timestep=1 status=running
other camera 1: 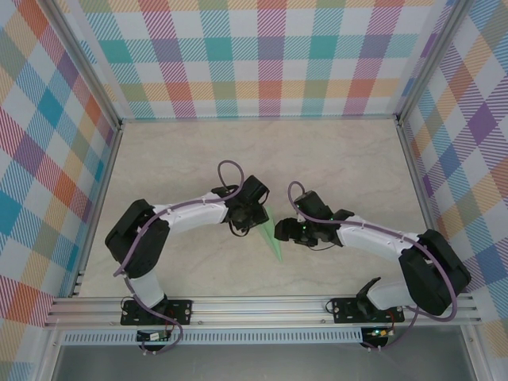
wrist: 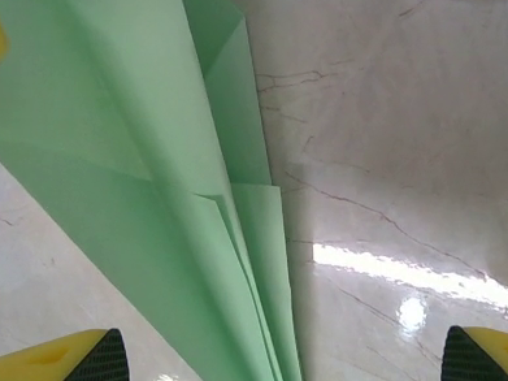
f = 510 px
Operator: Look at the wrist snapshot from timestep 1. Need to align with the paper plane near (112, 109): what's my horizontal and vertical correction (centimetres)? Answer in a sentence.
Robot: Adjust 5.0 centimeters to the left and 2.0 centimeters up.
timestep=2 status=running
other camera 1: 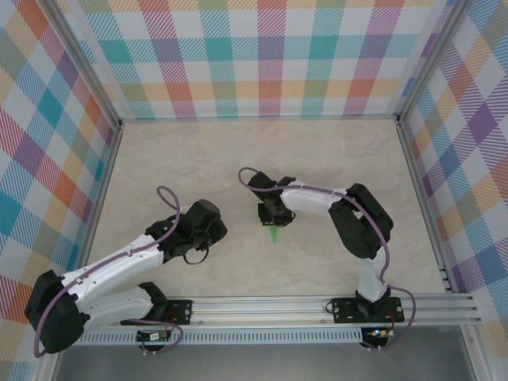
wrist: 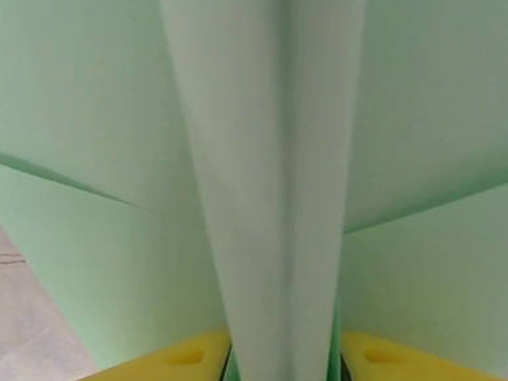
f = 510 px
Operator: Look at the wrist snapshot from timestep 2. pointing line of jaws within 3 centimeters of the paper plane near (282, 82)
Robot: nope
